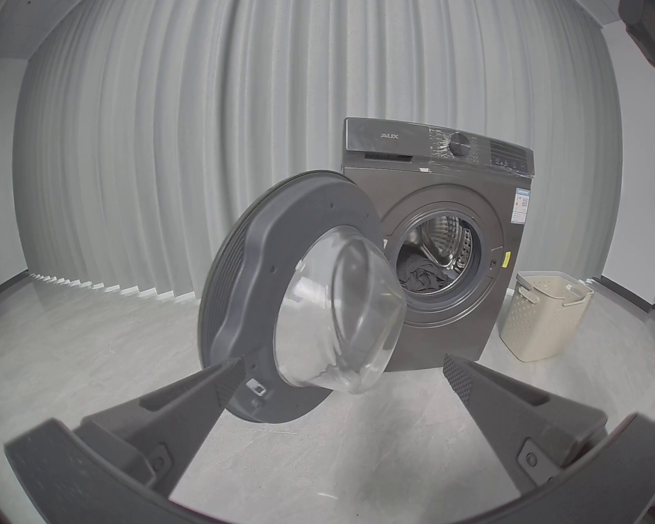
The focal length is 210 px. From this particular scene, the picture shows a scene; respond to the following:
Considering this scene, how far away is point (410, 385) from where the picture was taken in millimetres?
687

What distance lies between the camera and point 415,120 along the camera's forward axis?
839 mm

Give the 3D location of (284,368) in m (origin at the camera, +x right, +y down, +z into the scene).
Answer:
(-0.060, 0.147, 0.275)

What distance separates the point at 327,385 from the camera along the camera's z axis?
276 mm

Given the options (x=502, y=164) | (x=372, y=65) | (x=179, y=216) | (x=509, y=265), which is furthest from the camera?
(x=179, y=216)

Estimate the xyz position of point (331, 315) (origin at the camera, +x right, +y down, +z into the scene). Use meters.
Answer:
(0.005, 0.068, 0.264)

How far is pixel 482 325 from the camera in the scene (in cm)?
65.3

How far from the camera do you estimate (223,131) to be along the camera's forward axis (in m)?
0.875

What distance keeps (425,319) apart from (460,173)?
46.2 centimetres

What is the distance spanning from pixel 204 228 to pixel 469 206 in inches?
48.76

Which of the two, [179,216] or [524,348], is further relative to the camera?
[179,216]

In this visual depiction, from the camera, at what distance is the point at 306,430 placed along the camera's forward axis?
0.553 metres

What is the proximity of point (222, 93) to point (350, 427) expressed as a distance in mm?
1477

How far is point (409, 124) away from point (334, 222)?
0.362 metres

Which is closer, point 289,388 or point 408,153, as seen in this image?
point 289,388

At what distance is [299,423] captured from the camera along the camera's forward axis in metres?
0.576

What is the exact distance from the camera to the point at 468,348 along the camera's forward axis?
2.276ft

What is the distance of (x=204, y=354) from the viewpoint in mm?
202

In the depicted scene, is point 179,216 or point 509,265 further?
point 179,216

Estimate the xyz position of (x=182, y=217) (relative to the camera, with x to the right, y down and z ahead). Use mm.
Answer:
(-789, -234, 1015)

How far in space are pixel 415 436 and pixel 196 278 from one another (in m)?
1.296

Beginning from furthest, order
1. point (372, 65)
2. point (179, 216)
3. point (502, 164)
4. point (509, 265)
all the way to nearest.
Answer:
point (179, 216), point (372, 65), point (509, 265), point (502, 164)

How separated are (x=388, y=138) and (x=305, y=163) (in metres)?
0.617
